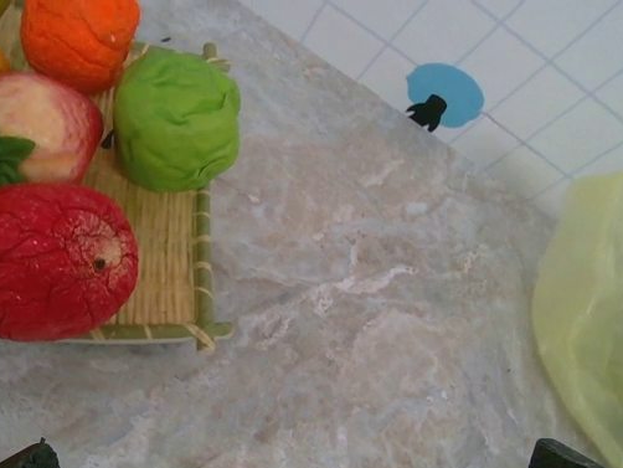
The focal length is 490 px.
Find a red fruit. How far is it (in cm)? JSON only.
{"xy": [41, 260], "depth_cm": 16.5}
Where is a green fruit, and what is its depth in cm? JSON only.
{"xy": [176, 104], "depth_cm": 23.0}
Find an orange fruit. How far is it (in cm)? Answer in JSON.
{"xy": [77, 42], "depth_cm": 24.1}
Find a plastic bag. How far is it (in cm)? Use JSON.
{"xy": [608, 294], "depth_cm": 41.5}
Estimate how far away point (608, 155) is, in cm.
53.3
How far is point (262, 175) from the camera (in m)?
0.346
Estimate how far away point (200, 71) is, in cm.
24.1
